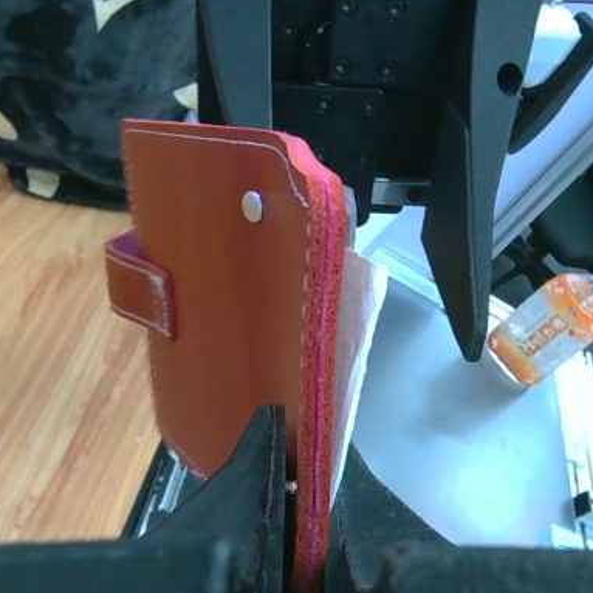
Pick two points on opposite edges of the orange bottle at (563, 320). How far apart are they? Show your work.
Real size ≈ 9.5 cm
Edges: (537, 289), (585, 346)
Size in the image = √((585 - 537)² + (346 - 289)²) = 75 px
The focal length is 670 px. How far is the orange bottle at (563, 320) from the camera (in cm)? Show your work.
Distance = focal length · real size / size in the image = 670 · 9.5 / 75 = 84.9 cm
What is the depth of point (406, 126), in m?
0.221
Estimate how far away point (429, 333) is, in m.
0.910
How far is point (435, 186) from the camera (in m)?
0.212
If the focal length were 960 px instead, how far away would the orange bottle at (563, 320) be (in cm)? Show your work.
Distance = focal length · real size / size in the image = 960 · 9.5 / 75 = 121.6 cm
